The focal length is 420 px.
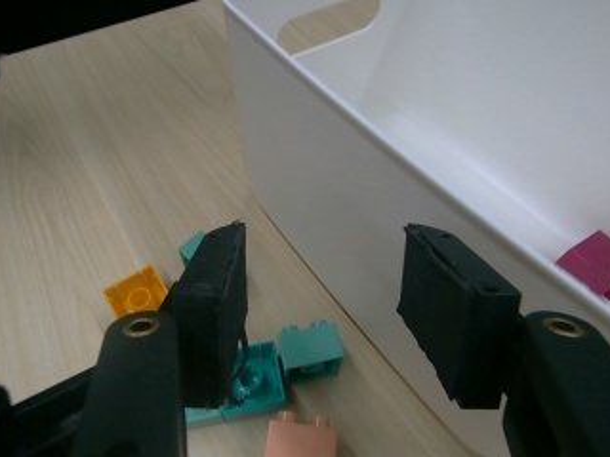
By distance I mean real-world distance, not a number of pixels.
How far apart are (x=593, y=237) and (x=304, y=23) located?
355 mm

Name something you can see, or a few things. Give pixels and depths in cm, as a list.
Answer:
- magenta brick (595, 261): 24.8 cm
- orange brick (136, 290): 23.7 cm
- long teal brick (254, 379): 21.6 cm
- salmon brick (296, 437): 18.7 cm
- small teal brick (311, 347): 21.2 cm

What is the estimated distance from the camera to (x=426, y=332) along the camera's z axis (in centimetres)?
8.6

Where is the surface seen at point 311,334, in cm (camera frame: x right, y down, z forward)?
(0.3, 5.5, 21.6)

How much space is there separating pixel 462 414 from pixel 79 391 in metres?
0.181

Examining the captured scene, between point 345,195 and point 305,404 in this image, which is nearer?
point 345,195

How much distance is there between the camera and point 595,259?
248mm

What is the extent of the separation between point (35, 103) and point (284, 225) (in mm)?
275

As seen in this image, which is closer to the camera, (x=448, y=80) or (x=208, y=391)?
(x=208, y=391)

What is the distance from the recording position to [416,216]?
13.7 centimetres

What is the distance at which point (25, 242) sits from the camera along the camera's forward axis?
27.6cm

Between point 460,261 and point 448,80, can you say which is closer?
point 460,261

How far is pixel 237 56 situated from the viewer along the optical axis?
0.194 meters

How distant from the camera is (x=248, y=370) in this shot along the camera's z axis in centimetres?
21.5

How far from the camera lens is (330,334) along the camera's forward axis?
21.6 cm

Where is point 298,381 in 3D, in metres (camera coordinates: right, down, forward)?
(-0.004, 0.086, 0.231)

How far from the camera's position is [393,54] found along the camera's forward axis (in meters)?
0.311

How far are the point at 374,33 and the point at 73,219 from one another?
0.252 m
